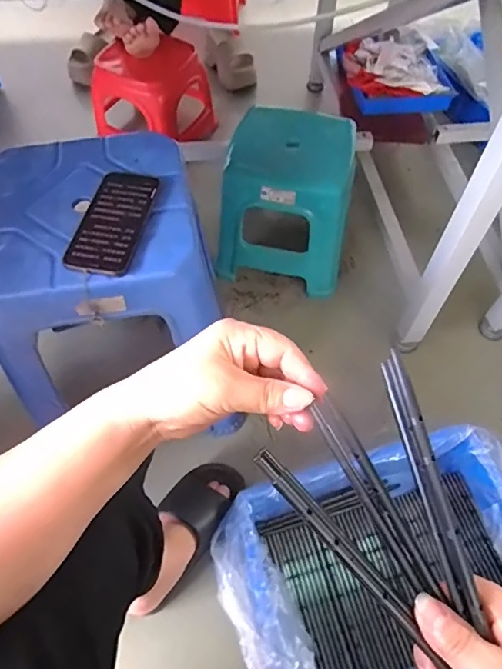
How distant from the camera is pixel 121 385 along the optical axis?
12.82 inches

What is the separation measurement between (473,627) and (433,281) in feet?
2.04

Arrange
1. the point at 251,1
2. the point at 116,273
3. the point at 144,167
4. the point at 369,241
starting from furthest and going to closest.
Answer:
1. the point at 251,1
2. the point at 369,241
3. the point at 144,167
4. the point at 116,273

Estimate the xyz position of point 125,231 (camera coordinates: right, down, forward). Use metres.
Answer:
(-0.152, -0.126, 0.588)

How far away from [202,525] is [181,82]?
1005mm

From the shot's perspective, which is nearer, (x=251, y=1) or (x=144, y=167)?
(x=144, y=167)

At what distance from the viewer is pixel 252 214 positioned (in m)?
1.15

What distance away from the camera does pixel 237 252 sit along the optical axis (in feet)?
3.35

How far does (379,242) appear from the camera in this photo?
1.09 metres

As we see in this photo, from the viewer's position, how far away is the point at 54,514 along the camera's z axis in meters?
0.31

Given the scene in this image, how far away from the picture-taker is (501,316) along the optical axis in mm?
969

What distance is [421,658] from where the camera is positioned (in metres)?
0.29

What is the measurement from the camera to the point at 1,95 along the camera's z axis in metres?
1.40

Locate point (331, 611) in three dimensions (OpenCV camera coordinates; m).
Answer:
(0.122, 0.422, 0.735)

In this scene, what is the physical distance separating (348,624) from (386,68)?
1173 millimetres

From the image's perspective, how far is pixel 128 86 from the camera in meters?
1.18

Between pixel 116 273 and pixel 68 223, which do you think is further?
pixel 68 223

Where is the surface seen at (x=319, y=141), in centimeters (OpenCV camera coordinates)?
(13.5, -38.2, 95.7)

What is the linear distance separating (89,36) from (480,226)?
4.157 feet

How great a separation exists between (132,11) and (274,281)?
638mm

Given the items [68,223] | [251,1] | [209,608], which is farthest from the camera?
[251,1]

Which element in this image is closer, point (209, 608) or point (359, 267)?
point (209, 608)

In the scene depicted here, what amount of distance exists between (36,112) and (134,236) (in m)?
1.15
